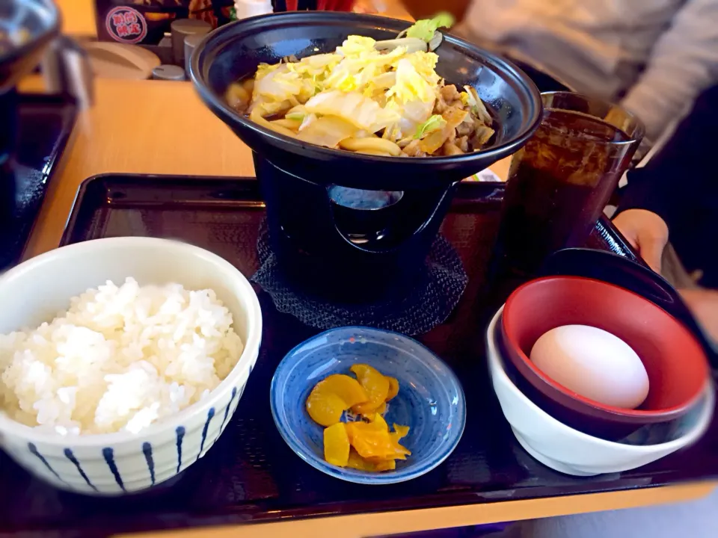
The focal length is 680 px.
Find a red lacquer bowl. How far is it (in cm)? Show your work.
Location: (621, 321)
Edge pixels: (504, 308), (700, 393)
Span in pixels = √((700 - 504)² + (393 - 308)²) = 214 px
Physical span ≈ 10.4 cm
Distance = focal length · physical span / span in pixels = 680 · 10.4 / 214 = 33.0 cm
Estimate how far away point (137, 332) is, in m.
0.304
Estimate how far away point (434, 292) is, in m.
0.402
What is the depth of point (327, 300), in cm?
38.6
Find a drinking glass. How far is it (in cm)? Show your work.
Location: (564, 177)
Edge pixels: (510, 268), (607, 102)
Span in pixels = √((607 - 510)² + (268 - 102)²) = 192 px
Physical span ≈ 11.8 cm
Distance = focal length · physical span / span in pixels = 680 · 11.8 / 192 = 41.8 cm
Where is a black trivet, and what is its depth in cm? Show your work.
Location: (378, 313)
Edge pixels: (252, 279), (460, 297)
Span in pixels = √((460 - 252)² + (297 - 279)²) = 209 px
Physical span ≈ 12.0 cm
Distance = focal length · physical span / span in pixels = 680 · 12.0 / 209 = 39.0 cm
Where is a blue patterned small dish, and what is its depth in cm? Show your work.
Location: (408, 407)
Edge pixels: (272, 379), (465, 418)
Span in pixels = √((465 - 272)² + (418 - 379)²) = 197 px
Physical span ≈ 9.8 cm
Distance = focal length · physical span / span in pixels = 680 · 9.8 / 197 = 33.8 cm
